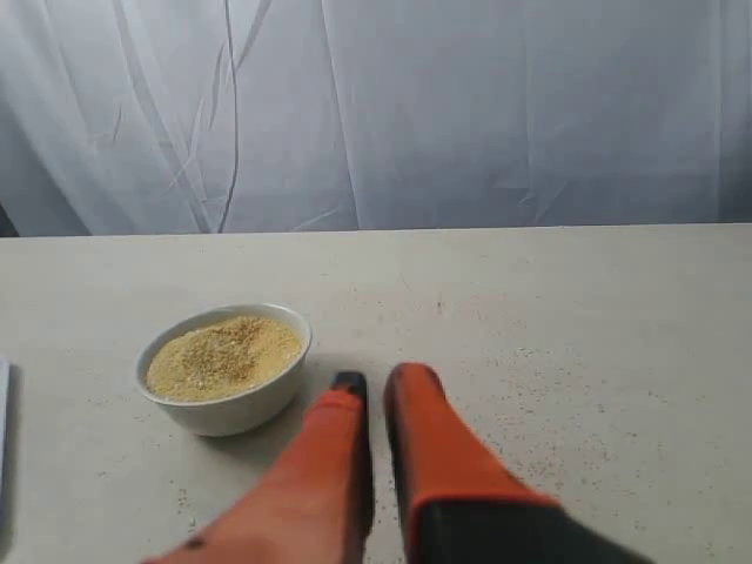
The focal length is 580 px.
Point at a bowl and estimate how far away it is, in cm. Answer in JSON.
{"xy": [241, 411], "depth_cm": 37.8}
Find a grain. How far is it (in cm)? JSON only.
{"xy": [217, 361], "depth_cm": 42.9}
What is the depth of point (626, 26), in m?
0.660
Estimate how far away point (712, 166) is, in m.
0.707
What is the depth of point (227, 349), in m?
0.444
